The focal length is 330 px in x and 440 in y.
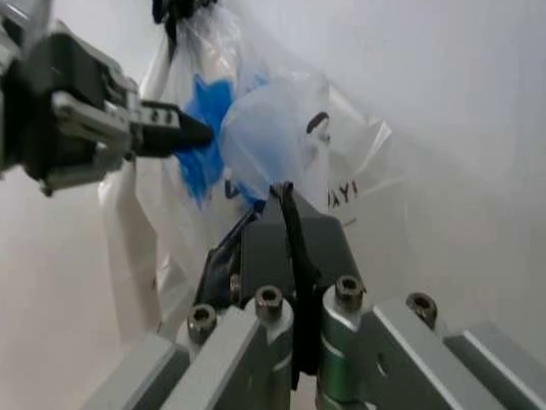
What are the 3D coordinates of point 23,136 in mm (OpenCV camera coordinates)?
(-132, -27, 165)

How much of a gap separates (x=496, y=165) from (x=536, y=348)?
0.679ft

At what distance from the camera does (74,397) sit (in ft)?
1.966

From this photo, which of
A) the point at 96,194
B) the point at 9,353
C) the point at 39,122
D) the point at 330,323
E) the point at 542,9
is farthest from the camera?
the point at 9,353

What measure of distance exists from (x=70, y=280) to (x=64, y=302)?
0.038 metres

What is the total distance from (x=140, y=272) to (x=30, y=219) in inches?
9.93

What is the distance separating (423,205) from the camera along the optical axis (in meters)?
0.452

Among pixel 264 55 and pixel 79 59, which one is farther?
pixel 264 55

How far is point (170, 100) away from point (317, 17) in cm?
20.3

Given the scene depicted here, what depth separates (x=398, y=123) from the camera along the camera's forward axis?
0.434 metres

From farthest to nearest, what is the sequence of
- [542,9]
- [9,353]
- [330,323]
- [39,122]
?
1. [9,353]
2. [542,9]
3. [39,122]
4. [330,323]

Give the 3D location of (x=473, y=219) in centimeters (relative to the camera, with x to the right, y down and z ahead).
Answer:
(26.1, 1.5, 45.0)

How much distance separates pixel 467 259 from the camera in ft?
1.514

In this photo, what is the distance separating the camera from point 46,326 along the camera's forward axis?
57.3 cm

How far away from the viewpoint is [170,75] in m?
0.425

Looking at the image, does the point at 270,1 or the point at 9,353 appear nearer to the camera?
the point at 270,1

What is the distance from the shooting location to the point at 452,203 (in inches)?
17.63

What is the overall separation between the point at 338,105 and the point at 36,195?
1.609 feet

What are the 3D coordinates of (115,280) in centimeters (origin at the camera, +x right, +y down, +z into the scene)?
(-21.2, 7.7, 42.9)

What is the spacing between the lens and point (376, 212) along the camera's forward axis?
0.461 m

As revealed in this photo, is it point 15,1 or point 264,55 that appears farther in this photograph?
point 264,55

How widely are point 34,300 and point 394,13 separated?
670 millimetres

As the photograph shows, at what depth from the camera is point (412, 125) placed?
17.04 inches
